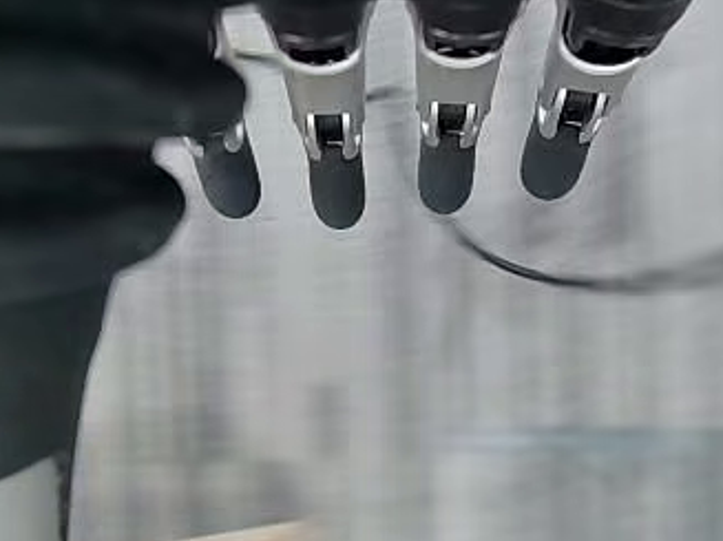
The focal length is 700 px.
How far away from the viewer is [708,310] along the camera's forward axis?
0.566m

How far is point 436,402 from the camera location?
586mm

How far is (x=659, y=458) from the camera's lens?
555 mm

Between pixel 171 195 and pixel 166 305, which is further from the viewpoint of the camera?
pixel 166 305

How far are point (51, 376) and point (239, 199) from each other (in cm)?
12.9

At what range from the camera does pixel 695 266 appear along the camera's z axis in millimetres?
571

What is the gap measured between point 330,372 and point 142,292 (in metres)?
0.196

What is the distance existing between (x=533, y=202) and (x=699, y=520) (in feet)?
0.931

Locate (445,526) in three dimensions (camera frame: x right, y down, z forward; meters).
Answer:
(0.071, 0.217, 0.573)

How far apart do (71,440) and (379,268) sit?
0.551 metres

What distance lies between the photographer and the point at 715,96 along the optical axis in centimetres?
58.4

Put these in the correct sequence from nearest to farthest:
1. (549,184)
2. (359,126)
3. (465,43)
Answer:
(465,43)
(359,126)
(549,184)

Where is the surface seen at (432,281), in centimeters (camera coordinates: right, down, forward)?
(5.9, 1.0, 59.9)

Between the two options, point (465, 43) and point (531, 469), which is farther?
point (531, 469)

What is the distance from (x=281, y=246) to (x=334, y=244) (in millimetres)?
48

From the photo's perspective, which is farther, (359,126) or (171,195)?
(359,126)

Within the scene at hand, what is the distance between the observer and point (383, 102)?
623 millimetres

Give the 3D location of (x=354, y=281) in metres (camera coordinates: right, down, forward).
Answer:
(-0.007, 0.010, 0.610)

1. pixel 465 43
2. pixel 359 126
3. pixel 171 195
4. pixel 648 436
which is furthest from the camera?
pixel 648 436

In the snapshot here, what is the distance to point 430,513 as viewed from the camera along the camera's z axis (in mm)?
577

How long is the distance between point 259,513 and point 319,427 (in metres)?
0.098

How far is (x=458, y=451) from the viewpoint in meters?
0.579

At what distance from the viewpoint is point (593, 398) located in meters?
0.569
